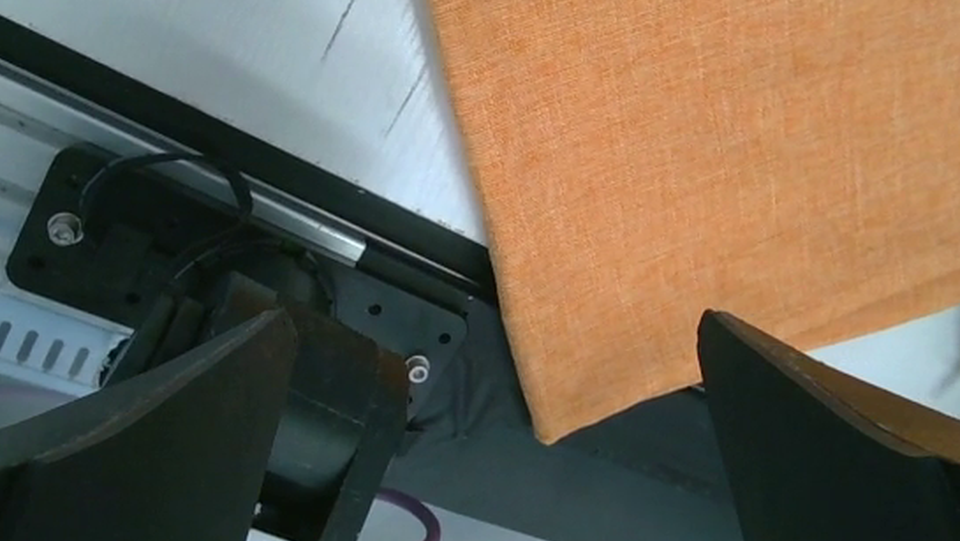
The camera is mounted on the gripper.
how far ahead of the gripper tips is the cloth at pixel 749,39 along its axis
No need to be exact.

21 cm

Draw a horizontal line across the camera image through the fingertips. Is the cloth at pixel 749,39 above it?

Yes

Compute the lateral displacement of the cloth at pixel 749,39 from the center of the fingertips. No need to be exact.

Right 12 cm

